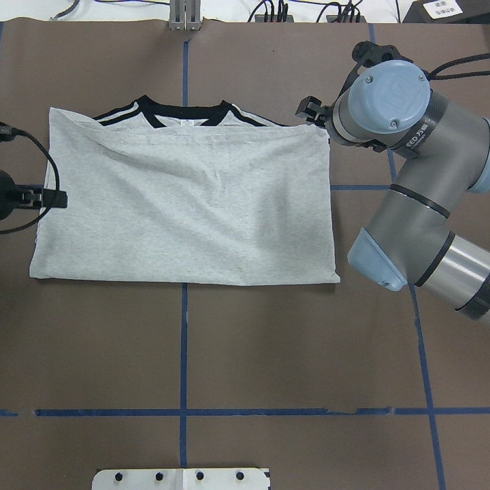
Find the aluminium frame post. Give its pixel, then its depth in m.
(184, 15), 0.991 m
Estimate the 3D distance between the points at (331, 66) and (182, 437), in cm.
78.7
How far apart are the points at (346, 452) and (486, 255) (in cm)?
38.5
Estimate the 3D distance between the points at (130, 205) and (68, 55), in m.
0.384
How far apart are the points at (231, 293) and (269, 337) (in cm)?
9.9
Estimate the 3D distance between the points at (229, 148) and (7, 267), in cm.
46.7
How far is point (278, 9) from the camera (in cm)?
112.7
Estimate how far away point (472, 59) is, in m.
1.009
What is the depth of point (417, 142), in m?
0.535
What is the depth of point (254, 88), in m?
0.980
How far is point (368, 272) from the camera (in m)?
0.561
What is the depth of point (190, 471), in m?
0.712
